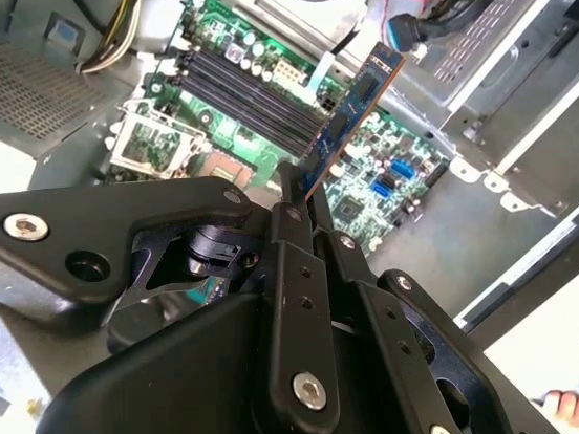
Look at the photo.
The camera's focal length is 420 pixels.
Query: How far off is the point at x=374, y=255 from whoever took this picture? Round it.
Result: 16 inches
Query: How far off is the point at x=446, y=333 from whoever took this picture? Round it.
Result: 4 inches
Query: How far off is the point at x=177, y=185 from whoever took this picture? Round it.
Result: 4 inches
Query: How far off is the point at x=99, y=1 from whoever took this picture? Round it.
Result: 12 inches
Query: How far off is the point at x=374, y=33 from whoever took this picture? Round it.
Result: 12 inches
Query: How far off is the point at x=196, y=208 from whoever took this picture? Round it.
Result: 4 inches
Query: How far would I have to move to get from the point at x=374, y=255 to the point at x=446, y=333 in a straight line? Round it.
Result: 12 inches
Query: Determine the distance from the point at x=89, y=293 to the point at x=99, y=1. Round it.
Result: 12 inches
